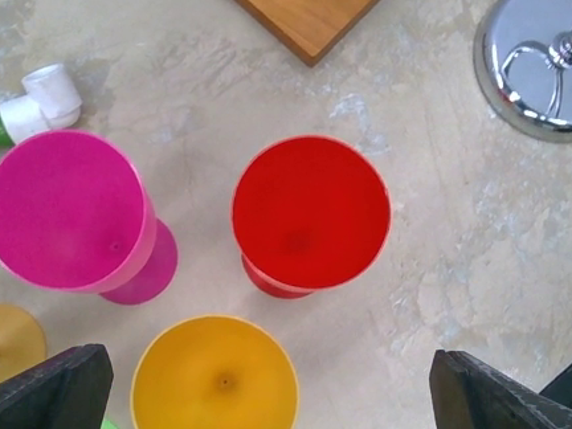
- Suppose wrapping paper unrolled sideways across the frame reached the yellow cup near x=213, y=393 first and the red cup near x=311, y=208 second. Which edge, right or left, did it start at?
- left
- Which side should I shove the pink cup near x=77, y=235 from, right or left, so it slides out of the frame across the more distant side edge?
- left
- Is a left pan the correct fix for the pink cup near x=77, y=235 being off-centre?
- yes
- Once the picture is given a quarter turn to the right, is the yellow cup near x=213, y=393 positioned lower or higher than the red cup near x=311, y=208?
- higher
- With y pointing up, when moving the mouse from the pink cup near x=77, y=235 to the yellow cup near x=213, y=393, is the vertical offset positive or negative?
- negative
